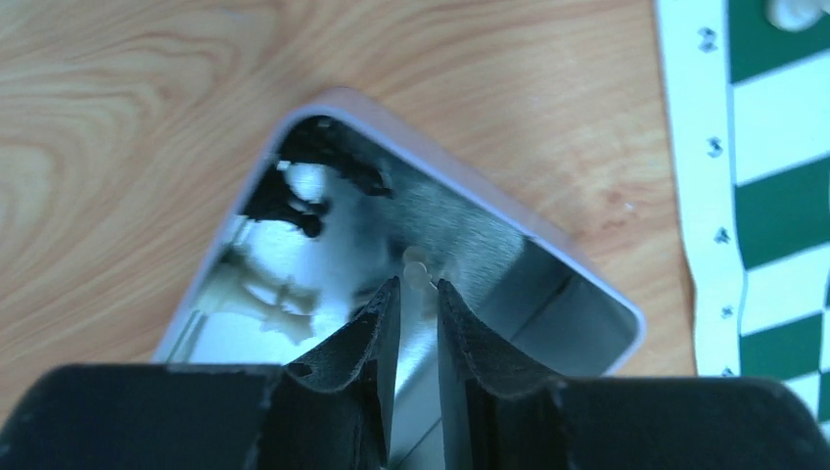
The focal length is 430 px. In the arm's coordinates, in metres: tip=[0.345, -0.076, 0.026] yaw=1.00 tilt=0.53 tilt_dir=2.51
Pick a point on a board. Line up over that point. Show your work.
Board: pixel (745, 69)
Where the gripper would land: (417, 272)
Error right in the image ≈ 0.110 m
Error up in the image ≈ 0.075 m
Image right, in the arm's axes = (cos(yaw), sin(yaw)) = (cos(1.00), sin(1.00)) = (0.540, 0.841)
Image up, in the arm's axes = (-sin(yaw), cos(yaw)) = (-0.841, 0.540)
Move = error right · image right + error up · image up = 0.110 · (0.540, 0.841) + 0.075 · (-0.841, 0.540) = (-0.004, 0.133) m
New position = tip + move = (0.345, -0.076) + (-0.004, 0.133) = (0.341, 0.057) m
Distance to move = √((-0.004)² + 0.133²) = 0.133 m
Lined up before the move (within 0.02 m)? 0.133 ≥ 0.02, so no
